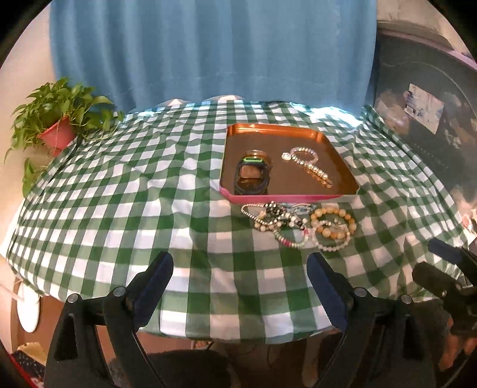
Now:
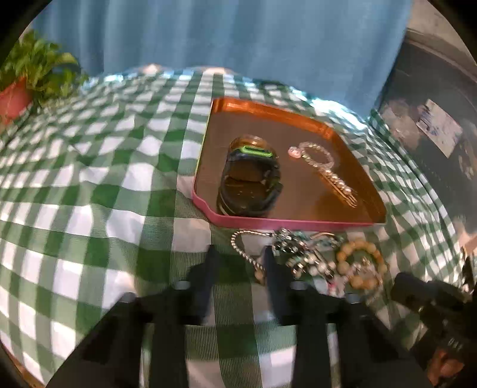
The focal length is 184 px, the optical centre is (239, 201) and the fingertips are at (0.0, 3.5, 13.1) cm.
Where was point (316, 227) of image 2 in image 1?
[296, 199]
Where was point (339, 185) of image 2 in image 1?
[319, 174]
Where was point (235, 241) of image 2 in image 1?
[244, 209]
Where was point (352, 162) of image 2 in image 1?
[335, 156]
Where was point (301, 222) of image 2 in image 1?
[285, 196]
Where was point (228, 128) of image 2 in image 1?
[240, 145]
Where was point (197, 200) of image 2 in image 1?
[222, 190]
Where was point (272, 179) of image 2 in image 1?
[264, 175]
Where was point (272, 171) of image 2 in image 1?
[264, 170]
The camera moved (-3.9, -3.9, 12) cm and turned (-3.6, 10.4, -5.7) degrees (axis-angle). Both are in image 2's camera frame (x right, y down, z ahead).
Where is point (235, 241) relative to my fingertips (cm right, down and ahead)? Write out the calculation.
Same point in image 1: (244, 209)
Lens distortion: small
Corrected for the turn = (244, 209) rotated by (3.6, -10.4, 5.7) degrees = (210, 196)
Shift in y = 196 - 241 = -45 px
Pixels from centre = 196 - 201 = -5 px
Depth = (focal length * move down - pixels from centre * move ahead) / shift = (184 * (-3.9) - (-5) * 12) / (-45) = (-717.6 - (-60)) / (-45) = -657.6 / (-45) = 14.6 cm
Right of the camera = (x - centre x) * depth / focal length = (235 - 239) * 14.6 / 184 = -0.3 cm
Down from the camera = (y - centre y) * depth / focal length = (241 - 201) * 14.6 / 184 = 3.2 cm
From the fingertips = (right, down, depth) - fingertips = (-0.3, 3.2, 14.6) - (0.0, 3.5, 13.1) = (-0.3, -0.3, 1.5) cm
Between the fingers? no
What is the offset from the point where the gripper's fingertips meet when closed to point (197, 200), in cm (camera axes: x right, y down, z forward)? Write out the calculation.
Same point in image 1: (222, 190)
Lens distortion: small
Corrected for the turn = (222, 190) rotated by (3.6, -10.4, 5.7) degrees = (189, 174)
Shift in y = 174 - 200 = -26 px
Pixels from centre = 174 - 201 = -27 px
Depth = (focal length * move down - pixels from centre * move ahead) / shift = (184 * (-3.9) - (-27) * 12) / (-26) = (-717.6 - (-324)) / (-26) = -393.6 / (-26) = 15.1 cm
Right of the camera = (x - centre x) * depth / focal length = (197 - 239) * 15.1 / 184 = -3.4 cm
Down from the camera = (y - centre y) * depth / focal length = (200 - 201) * 15.1 / 184 = -0.1 cm
From the fingertips = (right, down, depth) - fingertips = (-3.4, -0.1, 15.1) - (0.0, 3.5, 13.1) = (-3.4, -3.6, 2.0) cm
Between the fingers? no
